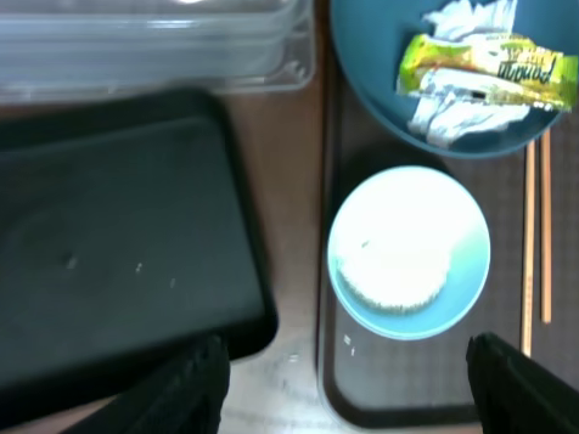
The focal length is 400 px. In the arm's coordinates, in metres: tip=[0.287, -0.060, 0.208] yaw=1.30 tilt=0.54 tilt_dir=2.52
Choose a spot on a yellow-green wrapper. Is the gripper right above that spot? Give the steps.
Yellow-green wrapper: at (496, 55)
Going straight down, the gripper lands at: (286, 270)
Offset right in the picture ≈ 0.149 m
Offset up in the picture ≈ 0.164 m
Picture right, in the arm's axes = (cos(yaw), sin(yaw)) = (cos(1.30), sin(1.30)) = (0.267, 0.964)
Picture up, in the arm's axes = (-sin(yaw), cos(yaw)) = (-0.964, 0.267)
Move = offset right × picture right + offset up × picture up = 0.149 × (0.267, 0.964) + 0.164 × (-0.964, 0.267) = (-0.118, 0.187) m
Target = tip + move = (0.287, -0.060) + (-0.118, 0.187) = (0.169, 0.127) m
Length of the move = √((-0.118)² + 0.187²) = 0.221 m
Lined up (within 0.02 m)? 0.221 ≥ 0.02, so no
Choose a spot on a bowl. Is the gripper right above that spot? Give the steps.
Bowl: at (410, 202)
Going straight down, the gripper lands at: (286, 270)
Offset right in the picture ≈ 0.092 m
Offset up in the picture ≈ 0.055 m
Picture right, in the arm's axes = (cos(yaw), sin(yaw)) = (cos(1.30), sin(1.30)) = (0.267, 0.964)
Picture up, in the arm's axes = (-sin(yaw), cos(yaw)) = (-0.964, 0.267)
Move = offset right × picture right + offset up × picture up = 0.092 × (0.267, 0.964) + 0.055 × (-0.964, 0.267) = (-0.028, 0.103) m
Target = tip + move = (0.287, -0.060) + (-0.028, 0.103) = (0.259, 0.043) m
Length of the move = √((-0.028)² + 0.103²) = 0.107 m
Lined up (within 0.02 m)? 0.107 ≥ 0.02, so no
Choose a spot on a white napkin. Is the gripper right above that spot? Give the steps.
White napkin: at (448, 118)
Going straight down, the gripper lands at: (286, 270)
Offset right in the picture ≈ 0.122 m
Offset up in the picture ≈ 0.121 m
Picture right, in the arm's axes = (cos(yaw), sin(yaw)) = (cos(1.30), sin(1.30)) = (0.267, 0.964)
Picture up, in the arm's axes = (-sin(yaw), cos(yaw)) = (-0.964, 0.267)
Move = offset right × picture right + offset up × picture up = 0.122 × (0.267, 0.964) + 0.121 × (-0.964, 0.267) = (-0.084, 0.150) m
Target = tip + move = (0.287, -0.060) + (-0.084, 0.150) = (0.203, 0.090) m
Length of the move = √((-0.084)² + 0.150²) = 0.172 m
Lined up (within 0.02 m)? 0.172 ≥ 0.02, so no
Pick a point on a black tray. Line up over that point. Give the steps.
Black tray: at (394, 383)
Going straight down, the gripper lands at: (286, 270)
Offset right in the picture ≈ 0.089 m
Offset up in the picture ≈ -0.092 m
Picture right, in the arm's axes = (cos(yaw), sin(yaw)) = (cos(1.30), sin(1.30)) = (0.267, 0.964)
Picture up, in the arm's axes = (-sin(yaw), cos(yaw)) = (-0.964, 0.267)
Move = offset right × picture right + offset up × picture up = 0.089 × (0.267, 0.964) + (-0.092) × (-0.964, 0.267) = (0.112, 0.061) m
Target = tip + move = (0.287, -0.060) + (0.112, 0.061) = (0.399, 0.001) m
Length of the move = √(0.112² + 0.061²) = 0.128 m
Lined up before moving (within 0.02 m)? 0.128 ≥ 0.02, so no
